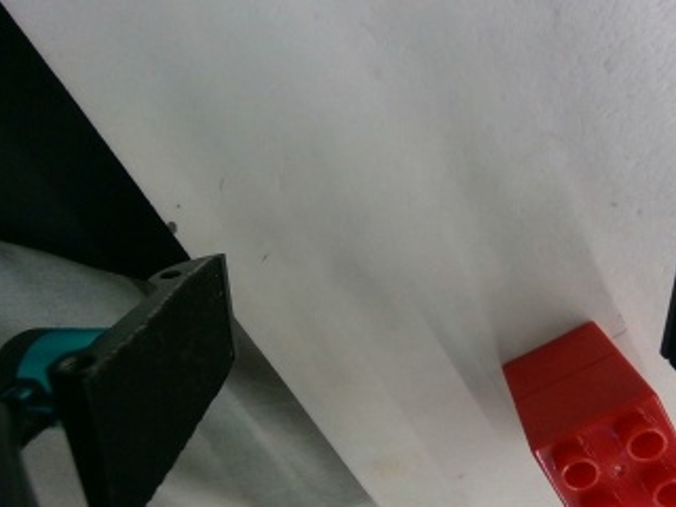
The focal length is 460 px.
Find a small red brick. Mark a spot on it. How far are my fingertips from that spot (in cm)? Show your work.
Where the fingertips would meet: pixel (434, 280), depth ≈ 11.2 cm
Small red brick: pixel (601, 421), depth ≈ 10.3 cm
Forward = object depth − fingertip depth = 10.3 − 11.2 = -0.9 cm
Right of the fingertips ≈ 3.7 cm
Down from the fingertips ≈ 3.1 cm
Straight-line distance = √(forward² + right² + down²) = √((-0.9)² + 3.7² + 3.1²) = 4.9 cm
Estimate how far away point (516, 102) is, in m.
0.12
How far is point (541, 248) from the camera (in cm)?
13.1
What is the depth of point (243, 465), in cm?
23.9
